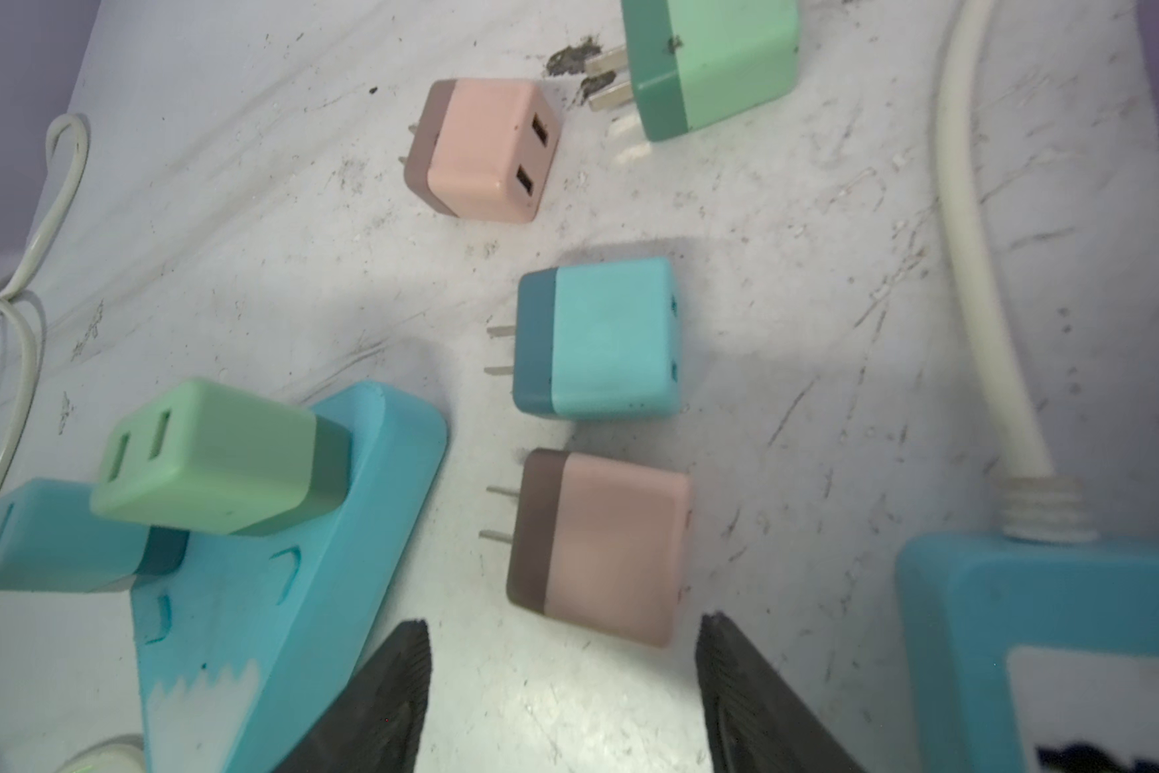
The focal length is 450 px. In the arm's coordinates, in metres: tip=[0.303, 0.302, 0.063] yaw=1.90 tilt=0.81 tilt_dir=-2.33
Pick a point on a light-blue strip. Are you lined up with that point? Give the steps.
Light-blue strip: at (1045, 655)
Where the gripper would land if it went straight down: (588, 618)
Offset right in the picture ≈ 0.084 m
Offset up in the picture ≈ 0.003 m
Picture right, in the arm's axes = (cos(yaw), sin(yaw)) = (cos(1.90), sin(1.90)) = (-0.323, 0.946)
Picture up, in the arm's axes = (-sin(yaw), cos(yaw)) = (-0.946, -0.323)
Move = offset right × picture right + offset up × picture up = 0.084 × (-0.323, 0.946) + 0.003 × (-0.946, -0.323) = (-0.030, 0.078) m
Target = tip + move = (0.303, 0.302) + (-0.030, 0.078) = (0.273, 0.380) m
Length of the move = √((-0.030)² + 0.078²) = 0.084 m
Lined up (within 0.02 m)? 0.084 ≥ 0.02, so no
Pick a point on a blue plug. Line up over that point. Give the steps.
Blue plug: at (46, 545)
Where the gripper would land if it went straight down: (588, 618)
Offset right in the picture ≈ -0.152 m
Offset up in the picture ≈ 0.016 m
Picture right, in the arm's axes = (cos(yaw), sin(yaw)) = (cos(1.90), sin(1.90)) = (-0.323, 0.946)
Picture up, in the arm's axes = (-sin(yaw), cos(yaw)) = (-0.946, -0.323)
Move = offset right × picture right + offset up × picture up = -0.152 × (-0.323, 0.946) + 0.016 × (-0.946, -0.323) = (0.034, -0.149) m
Target = tip + move = (0.303, 0.302) + (0.034, -0.149) = (0.337, 0.153) m
Length of the move = √(0.034² + (-0.149)²) = 0.153 m
Already lined up (within 0.02 m)? 0.153 ≥ 0.02, so no
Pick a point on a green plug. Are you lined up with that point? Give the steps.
Green plug: at (205, 468)
Where the gripper would land if it went straight down: (588, 618)
Offset right in the picture ≈ -0.071 m
Offset up in the picture ≈ 0.034 m
Picture right, in the arm's axes = (cos(yaw), sin(yaw)) = (cos(1.90), sin(1.90)) = (-0.323, 0.946)
Picture up, in the arm's axes = (-sin(yaw), cos(yaw)) = (-0.946, -0.323)
Move = offset right × picture right + offset up × picture up = -0.071 × (-0.323, 0.946) + 0.034 × (-0.946, -0.323) = (-0.009, -0.078) m
Target = tip + move = (0.303, 0.302) + (-0.009, -0.078) = (0.294, 0.224) m
Length of the move = √((-0.009)² + (-0.078)²) = 0.079 m
Lined up (within 0.02 m)? 0.079 ≥ 0.02, so no
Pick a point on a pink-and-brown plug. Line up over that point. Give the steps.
Pink-and-brown plug: at (601, 545)
Where the gripper would land if it went straight down: (588, 618)
Offset right in the picture ≈ 0.005 m
Offset up in the picture ≈ 0.016 m
Picture right, in the arm's axes = (cos(yaw), sin(yaw)) = (cos(1.90), sin(1.90)) = (-0.323, 0.946)
Picture up, in the arm's axes = (-sin(yaw), cos(yaw)) = (-0.946, -0.323)
Move = offset right × picture right + offset up × picture up = 0.005 × (-0.323, 0.946) + 0.016 × (-0.946, -0.323) = (-0.017, 0.000) m
Target = tip + move = (0.303, 0.302) + (-0.017, 0.000) = (0.286, 0.302) m
Length of the move = √((-0.017)² + 0.000²) = 0.017 m
Already lined up (within 0.02 m)? 0.017 < 0.02, so yes
